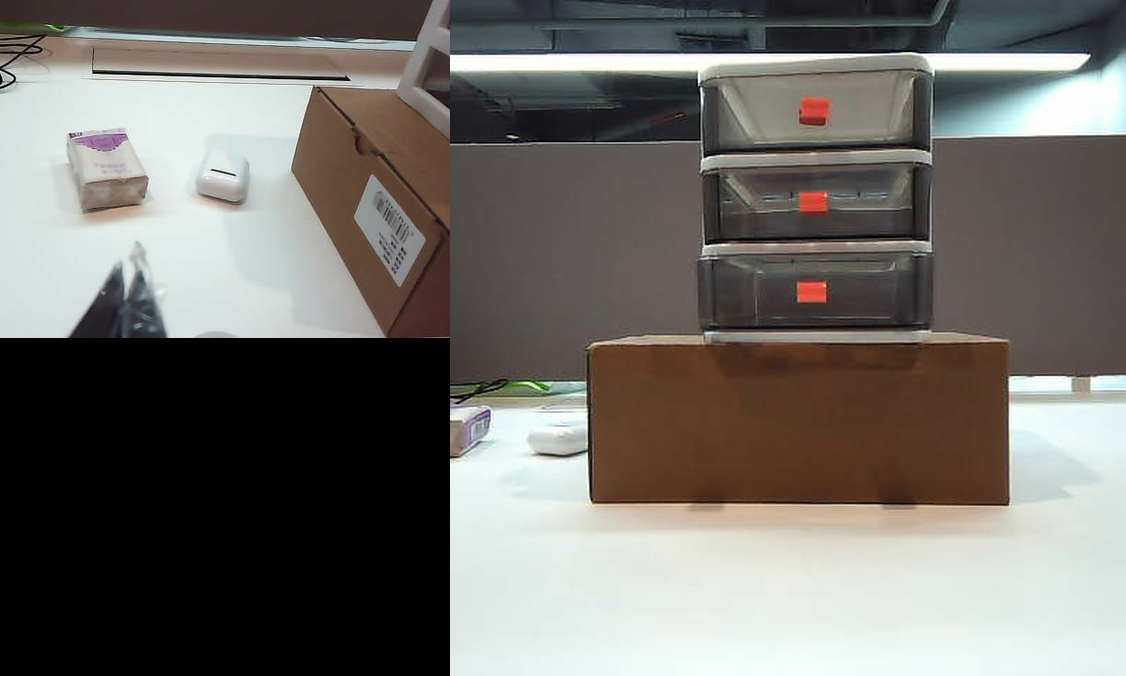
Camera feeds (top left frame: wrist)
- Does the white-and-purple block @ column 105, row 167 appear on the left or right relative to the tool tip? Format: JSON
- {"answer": "left"}
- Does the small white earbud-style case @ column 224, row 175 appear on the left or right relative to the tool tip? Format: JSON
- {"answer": "right"}
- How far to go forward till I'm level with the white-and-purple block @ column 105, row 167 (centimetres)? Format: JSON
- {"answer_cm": 20.1}
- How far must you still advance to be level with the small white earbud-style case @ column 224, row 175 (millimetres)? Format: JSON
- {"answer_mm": 211}
